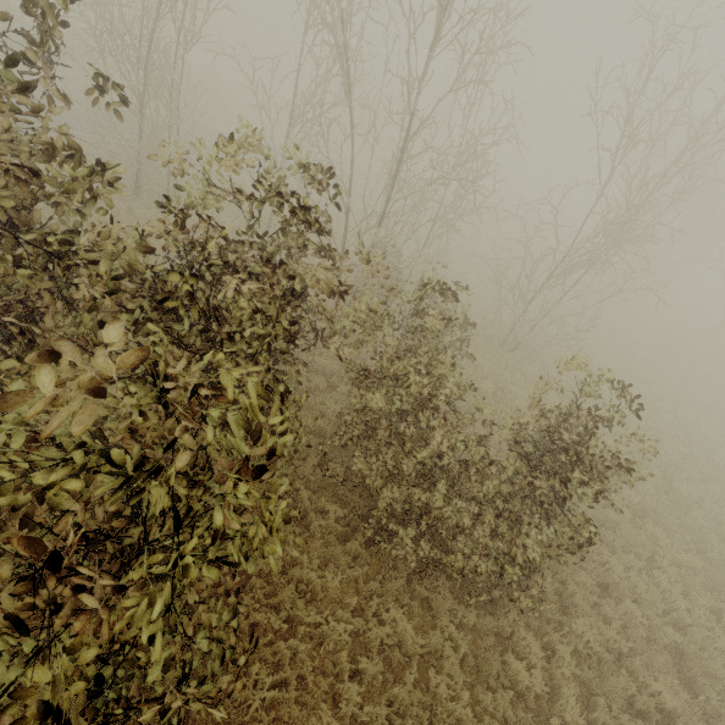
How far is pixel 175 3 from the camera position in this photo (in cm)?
1169

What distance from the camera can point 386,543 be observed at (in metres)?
7.74

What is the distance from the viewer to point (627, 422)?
1583 cm

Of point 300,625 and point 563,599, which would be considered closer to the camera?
point 300,625

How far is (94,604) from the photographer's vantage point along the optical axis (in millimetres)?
2097

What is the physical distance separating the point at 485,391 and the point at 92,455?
508 inches

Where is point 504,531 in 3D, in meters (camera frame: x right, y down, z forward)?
(2.44, 2.91, 6.66)

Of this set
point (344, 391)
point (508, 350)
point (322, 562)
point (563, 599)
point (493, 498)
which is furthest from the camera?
point (508, 350)

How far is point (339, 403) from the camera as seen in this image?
10.1 meters

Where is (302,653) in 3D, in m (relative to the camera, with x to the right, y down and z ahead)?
(-0.98, 4.73, 6.23)

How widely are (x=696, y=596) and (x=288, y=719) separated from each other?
1026 centimetres

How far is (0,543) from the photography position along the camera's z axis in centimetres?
215

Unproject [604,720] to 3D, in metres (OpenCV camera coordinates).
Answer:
(4.28, 6.33, 6.79)

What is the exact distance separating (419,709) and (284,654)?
2.20m

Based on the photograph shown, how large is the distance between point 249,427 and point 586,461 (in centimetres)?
579

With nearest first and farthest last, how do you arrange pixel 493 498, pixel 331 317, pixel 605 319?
1. pixel 331 317
2. pixel 493 498
3. pixel 605 319

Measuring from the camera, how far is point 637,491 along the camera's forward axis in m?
12.6

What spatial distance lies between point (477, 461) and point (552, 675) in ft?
13.8

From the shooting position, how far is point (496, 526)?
7.14m

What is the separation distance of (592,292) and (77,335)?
57.0ft

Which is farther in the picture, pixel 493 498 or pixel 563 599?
pixel 563 599

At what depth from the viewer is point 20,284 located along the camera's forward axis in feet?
16.1

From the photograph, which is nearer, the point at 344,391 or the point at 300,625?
the point at 300,625
